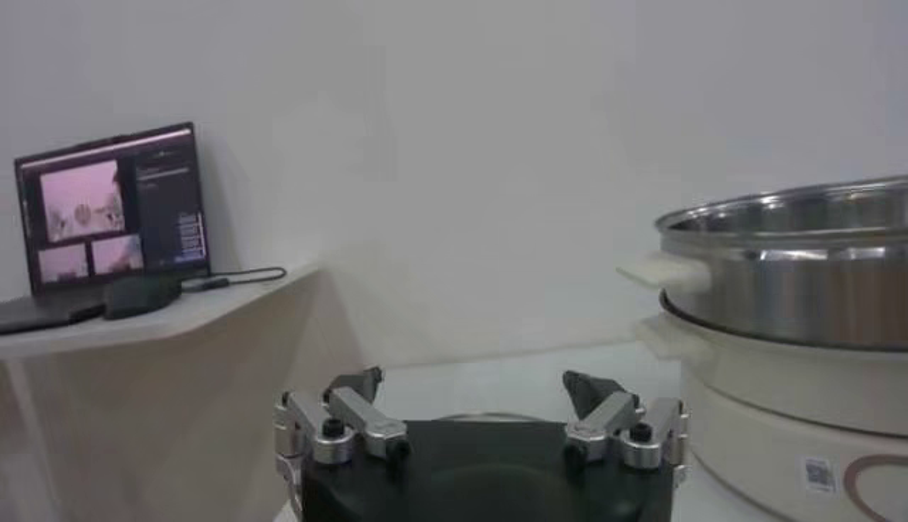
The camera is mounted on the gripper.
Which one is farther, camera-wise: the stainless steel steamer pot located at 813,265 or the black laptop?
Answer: the black laptop
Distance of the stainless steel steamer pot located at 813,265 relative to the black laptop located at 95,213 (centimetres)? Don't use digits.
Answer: one hundred centimetres
